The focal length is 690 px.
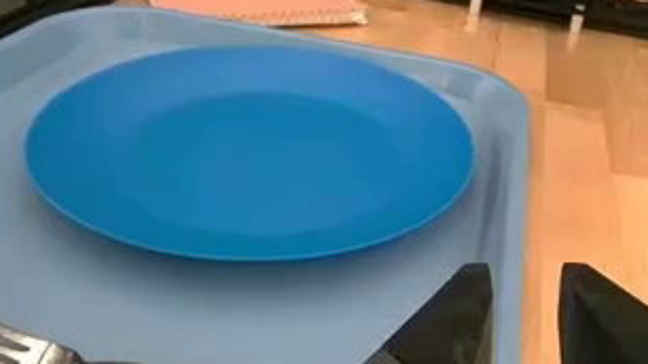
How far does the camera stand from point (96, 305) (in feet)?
1.061

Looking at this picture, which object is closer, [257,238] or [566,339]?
[566,339]

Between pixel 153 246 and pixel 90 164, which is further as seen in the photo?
pixel 90 164

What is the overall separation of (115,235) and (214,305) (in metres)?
0.056

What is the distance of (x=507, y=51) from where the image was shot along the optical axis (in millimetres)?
624

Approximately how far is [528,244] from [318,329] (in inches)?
5.27

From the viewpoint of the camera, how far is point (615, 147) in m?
0.479

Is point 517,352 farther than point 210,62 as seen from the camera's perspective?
No

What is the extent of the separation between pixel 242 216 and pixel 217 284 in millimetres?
52

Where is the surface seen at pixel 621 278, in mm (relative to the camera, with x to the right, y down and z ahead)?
(162, 53, 352)

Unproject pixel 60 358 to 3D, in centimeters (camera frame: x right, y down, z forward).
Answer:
(-10.0, 6.9, 29.1)

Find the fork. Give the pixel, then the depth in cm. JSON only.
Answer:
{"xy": [28, 360], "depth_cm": 29.1}

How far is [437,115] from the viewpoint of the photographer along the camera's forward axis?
0.460 metres

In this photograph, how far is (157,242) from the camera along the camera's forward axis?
0.338m

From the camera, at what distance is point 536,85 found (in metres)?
0.563

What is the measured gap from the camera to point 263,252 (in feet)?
1.102

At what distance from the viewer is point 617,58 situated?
63.1 centimetres

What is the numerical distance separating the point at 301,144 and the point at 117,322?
6.91 inches
